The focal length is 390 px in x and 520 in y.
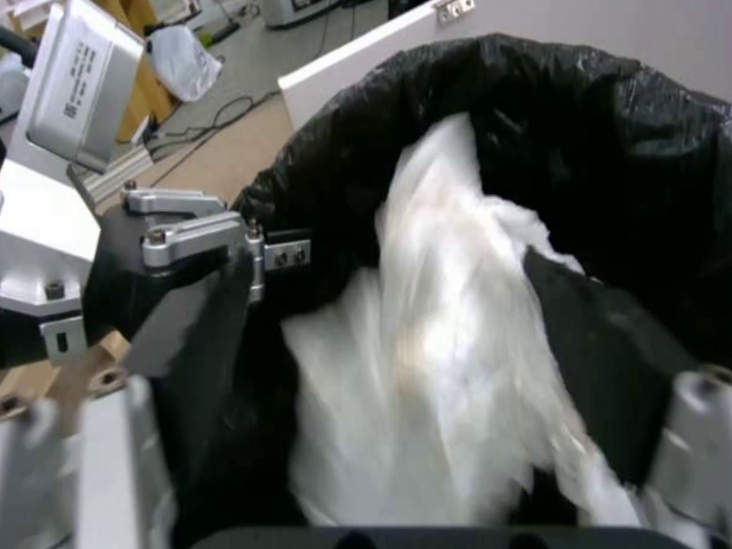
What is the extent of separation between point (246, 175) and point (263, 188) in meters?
1.052

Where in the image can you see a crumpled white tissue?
(447, 361)

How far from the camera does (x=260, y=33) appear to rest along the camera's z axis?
206.9 centimetres

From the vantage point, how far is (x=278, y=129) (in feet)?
4.391

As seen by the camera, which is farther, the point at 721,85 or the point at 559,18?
the point at 721,85

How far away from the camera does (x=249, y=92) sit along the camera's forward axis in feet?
5.210

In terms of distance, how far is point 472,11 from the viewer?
17.20 inches

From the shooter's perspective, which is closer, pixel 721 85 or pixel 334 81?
pixel 334 81

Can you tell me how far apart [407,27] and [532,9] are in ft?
0.538

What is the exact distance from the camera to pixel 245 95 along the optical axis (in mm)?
1590

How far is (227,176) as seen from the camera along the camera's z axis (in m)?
1.224

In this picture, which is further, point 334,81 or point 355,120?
point 334,81

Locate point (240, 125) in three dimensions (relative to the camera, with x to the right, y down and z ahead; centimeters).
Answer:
(-46.4, -41.5, 142.7)

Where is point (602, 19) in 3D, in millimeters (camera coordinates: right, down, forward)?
(308, -250, 505)

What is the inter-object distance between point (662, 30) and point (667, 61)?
0.152ft

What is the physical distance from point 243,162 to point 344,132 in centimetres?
116.2

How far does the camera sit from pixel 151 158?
1.449 metres

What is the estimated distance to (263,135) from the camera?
1.339 m
